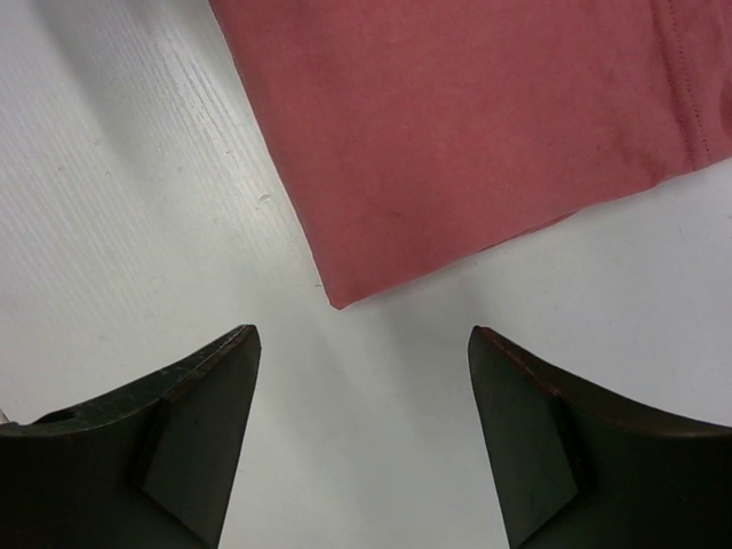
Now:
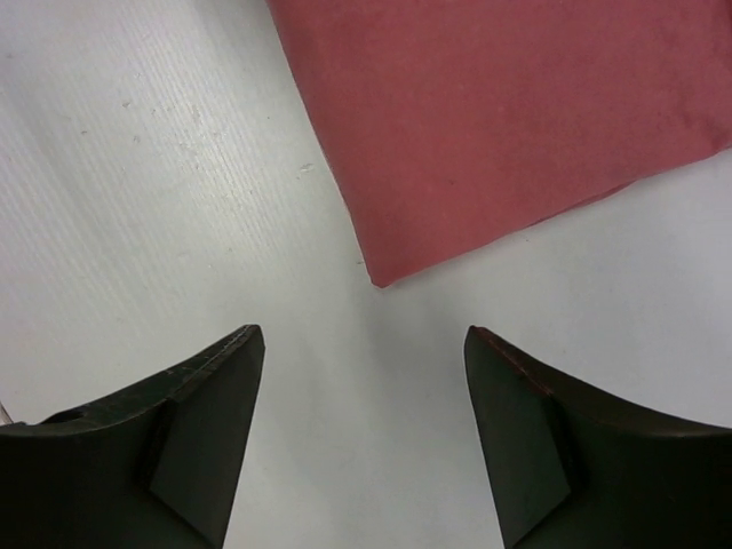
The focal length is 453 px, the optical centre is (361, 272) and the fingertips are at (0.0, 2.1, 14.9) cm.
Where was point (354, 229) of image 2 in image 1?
[312, 255]
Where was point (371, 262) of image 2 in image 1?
[328, 286]
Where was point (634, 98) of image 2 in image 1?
[572, 135]
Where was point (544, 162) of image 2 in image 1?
[485, 196]
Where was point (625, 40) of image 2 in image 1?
[562, 79]
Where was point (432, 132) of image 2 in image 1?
[378, 167]
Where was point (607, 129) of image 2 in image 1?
[546, 164]
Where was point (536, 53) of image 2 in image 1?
[475, 93]
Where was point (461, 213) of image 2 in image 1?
[408, 242]
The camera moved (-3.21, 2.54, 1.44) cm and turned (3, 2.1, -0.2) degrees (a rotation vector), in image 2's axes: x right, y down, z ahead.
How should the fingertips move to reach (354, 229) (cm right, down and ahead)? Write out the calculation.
Same point in image 1: (312, 255)
Lens distortion: small
Corrected for the turn = (312, 255) rotated by (-3, -2.1, 0.2) degrees = (295, 279)
Parallax in x = 295 - 354 = -59 px
Pixels from centre = 295 - 361 = -66 px
Depth = (focal length * move right - pixels from centre * move ahead) / parallax = (453 * (-3.21) - (-66) * 1.44) / (-59) = (-1454.13 - (-95.04)) / (-59) = -1359.09 / (-59) = 23.0 cm
Right of the camera = (x - centre x) * depth / focal length = (354 - 361) * 23.0 / 453 = -0.4 cm
Down from the camera = (y - centre y) * depth / focal length = (229 - 272) * 23.0 / 453 = -2.2 cm
From the fingertips = (right, down, depth) - fingertips = (-0.4, -2.2, 23.0) - (0.0, 2.1, 14.9) = (-0.4, -4.3, 8.1) cm
Between the fingers? no
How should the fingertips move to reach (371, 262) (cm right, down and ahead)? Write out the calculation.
Same point in image 1: (328, 286)
Lens distortion: small
Corrected for the turn = (328, 286) rotated by (-3, -2.1, 0.2) degrees = (311, 310)
Parallax in x = 311 - 371 = -60 px
Pixels from centre = 311 - 361 = -50 px
Depth = (focal length * move right - pixels from centre * move ahead) / parallax = (453 * (-3.21) - (-50) * 1.44) / (-60) = (-1454.13 - (-72)) / (-60) = -1382.13 / (-60) = 23.0 cm
Right of the camera = (x - centre x) * depth / focal length = (371 - 361) * 23.0 / 453 = 0.5 cm
Down from the camera = (y - centre y) * depth / focal length = (262 - 272) * 23.0 / 453 = -0.5 cm
From the fingertips = (right, down, depth) - fingertips = (0.5, -0.5, 23.0) - (0.0, 2.1, 14.9) = (0.5, -2.6, 8.1) cm
Between the fingers? no
